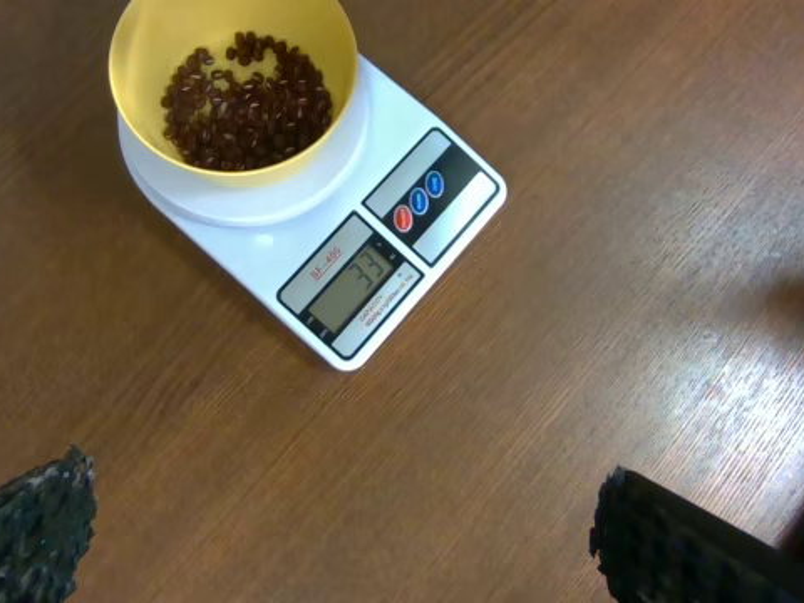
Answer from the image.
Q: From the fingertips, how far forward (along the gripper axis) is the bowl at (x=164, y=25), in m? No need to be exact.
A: The gripper's remaining advance to be level with the bowl at (x=164, y=25) is 0.25 m.
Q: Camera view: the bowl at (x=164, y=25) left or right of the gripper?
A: Horizontally, the bowl at (x=164, y=25) is offset from the gripper to the left.
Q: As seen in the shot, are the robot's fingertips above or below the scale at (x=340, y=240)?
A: In the shot, the robot's fingertips are below the scale at (x=340, y=240).
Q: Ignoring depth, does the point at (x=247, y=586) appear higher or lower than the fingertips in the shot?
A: The point at (x=247, y=586) is lower in the shot.
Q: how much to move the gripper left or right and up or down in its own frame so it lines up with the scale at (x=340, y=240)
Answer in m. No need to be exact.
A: Aligning the claw with the scale at (x=340, y=240) in the end effector's frame takes 0.01 m left and 0.03 m down.
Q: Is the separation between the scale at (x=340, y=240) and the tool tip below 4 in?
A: no
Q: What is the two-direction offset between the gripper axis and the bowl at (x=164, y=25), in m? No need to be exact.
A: To center the bowl at (x=164, y=25) on the tool axis, the gripper moves 0.10 m left and 0.08 m up.
